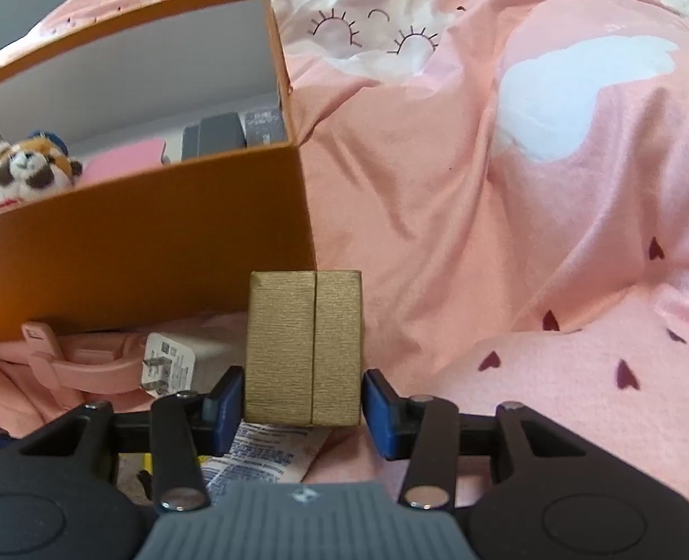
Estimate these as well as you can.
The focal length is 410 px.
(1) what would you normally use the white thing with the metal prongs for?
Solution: it plugs into a wall outlet to charge a device like a phone.
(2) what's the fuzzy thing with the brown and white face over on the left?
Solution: it looks like a small plush animal toy.
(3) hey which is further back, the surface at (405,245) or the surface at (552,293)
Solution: Of the surface at (405,245) and the surface at (552,293), the camera is farther from the surface at (405,245).
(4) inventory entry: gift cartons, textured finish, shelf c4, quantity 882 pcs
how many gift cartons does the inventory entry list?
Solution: it lists 882 pcs.
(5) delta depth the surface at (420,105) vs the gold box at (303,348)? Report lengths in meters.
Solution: Along the optical axis, the surface at (420,105) is offset behind the gold box at (303,348) by 0.158 m.
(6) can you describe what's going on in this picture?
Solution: a gripper with dark arms and blue pads is holding a small gold box above a pink bedspread printed with dark hearts. behind it is an open orange-brown box with a few things inside, including a soft toy. a white charger, a pink strap and a printed packet are lying nearby.
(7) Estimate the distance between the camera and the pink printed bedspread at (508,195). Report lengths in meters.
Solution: The camera is separated from the pink printed bedspread at (508,195) by 0.244 m.
